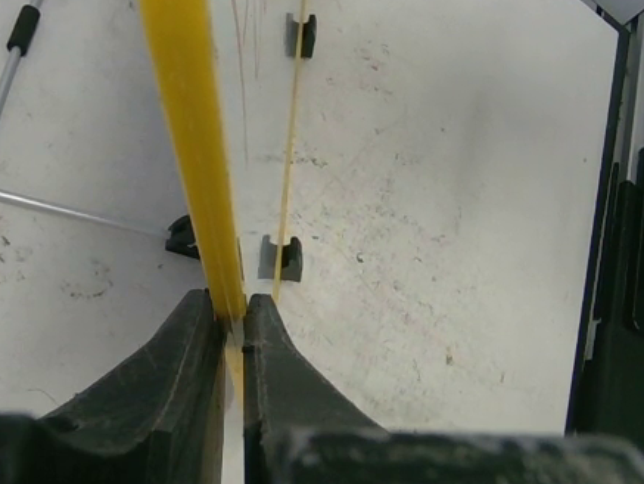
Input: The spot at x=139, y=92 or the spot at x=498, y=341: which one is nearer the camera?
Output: The spot at x=139, y=92 is nearer the lens.
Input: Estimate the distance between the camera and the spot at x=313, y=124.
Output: 40.4 cm, roughly.
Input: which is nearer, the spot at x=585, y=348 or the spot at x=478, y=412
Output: The spot at x=478, y=412 is closer.
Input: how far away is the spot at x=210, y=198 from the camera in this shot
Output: Close to 8.1 cm.
